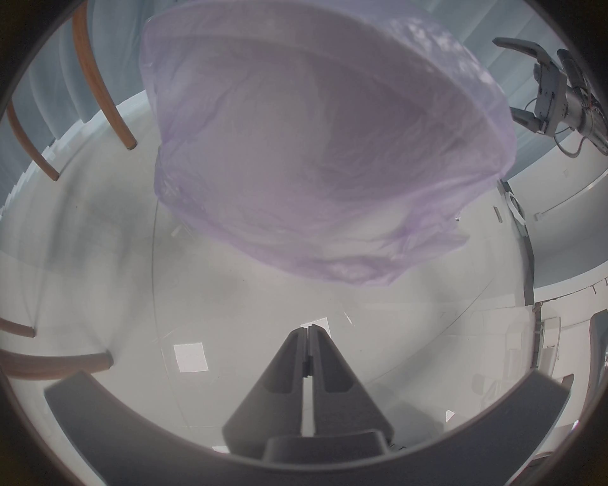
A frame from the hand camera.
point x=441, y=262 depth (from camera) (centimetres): 33
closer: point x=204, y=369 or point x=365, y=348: point x=204, y=369
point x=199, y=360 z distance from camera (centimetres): 17
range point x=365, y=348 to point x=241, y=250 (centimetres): 25
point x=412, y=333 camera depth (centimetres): 26
